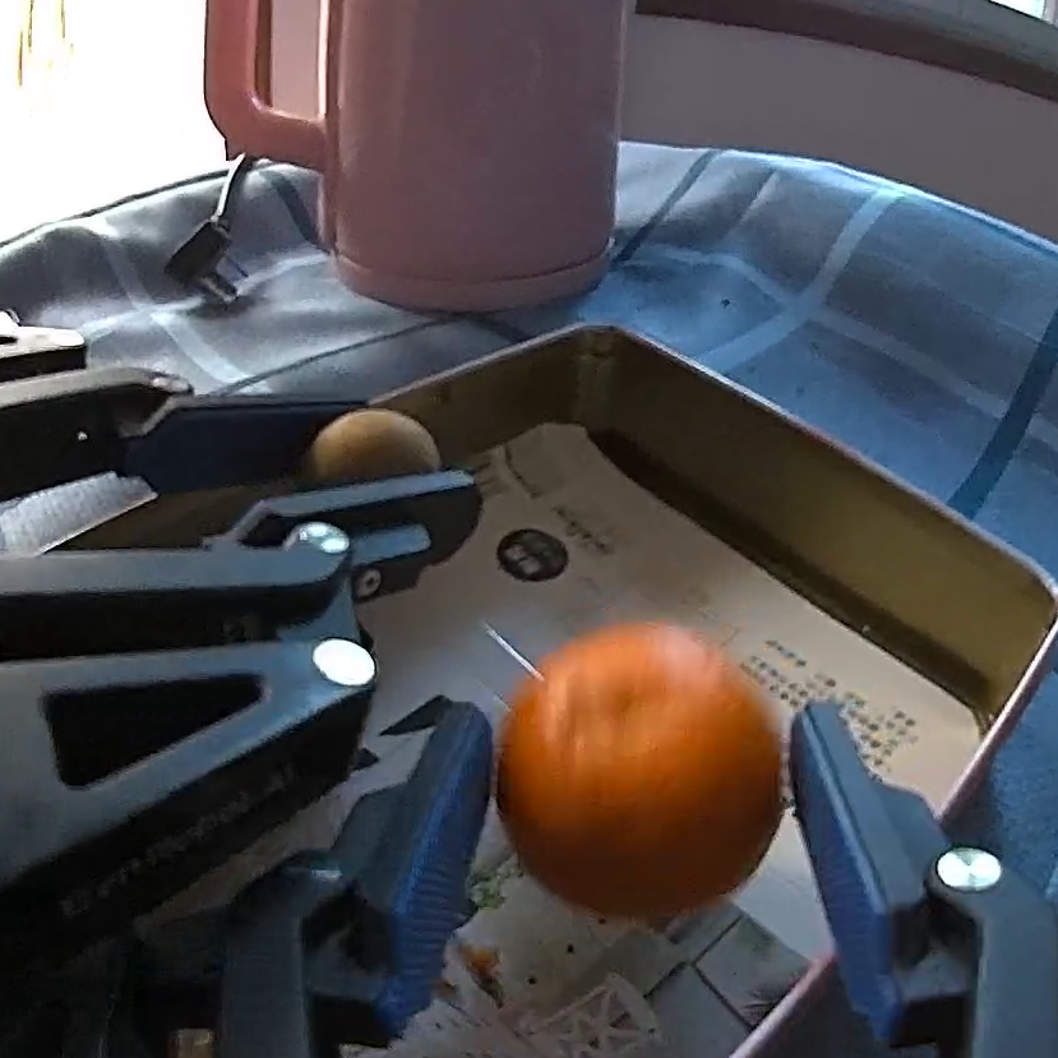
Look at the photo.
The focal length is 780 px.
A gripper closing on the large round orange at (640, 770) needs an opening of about 4 centimeters.
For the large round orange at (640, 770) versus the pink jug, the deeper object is the pink jug.
